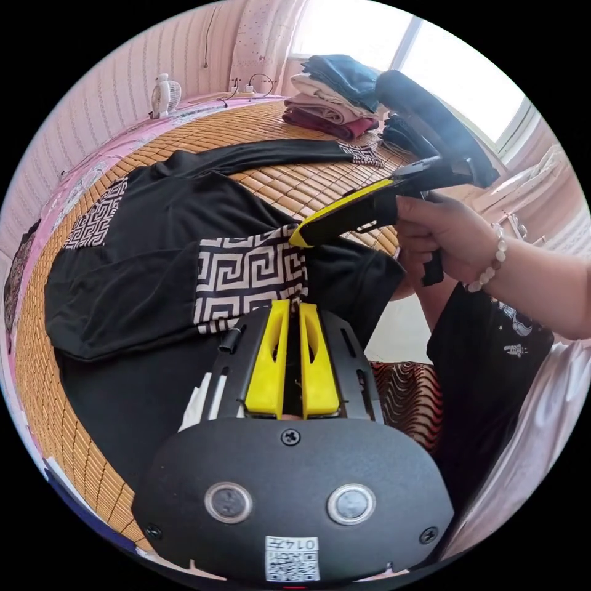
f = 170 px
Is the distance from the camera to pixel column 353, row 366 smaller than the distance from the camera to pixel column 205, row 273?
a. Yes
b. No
a
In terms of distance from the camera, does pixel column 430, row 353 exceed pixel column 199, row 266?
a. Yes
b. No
a
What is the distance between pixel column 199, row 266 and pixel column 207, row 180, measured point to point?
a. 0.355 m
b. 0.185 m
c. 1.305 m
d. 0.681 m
b
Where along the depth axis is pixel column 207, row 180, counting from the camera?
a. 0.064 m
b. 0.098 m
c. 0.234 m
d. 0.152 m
c
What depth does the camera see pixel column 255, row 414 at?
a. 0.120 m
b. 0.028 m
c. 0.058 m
c
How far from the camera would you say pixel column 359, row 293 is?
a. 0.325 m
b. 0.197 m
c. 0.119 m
b
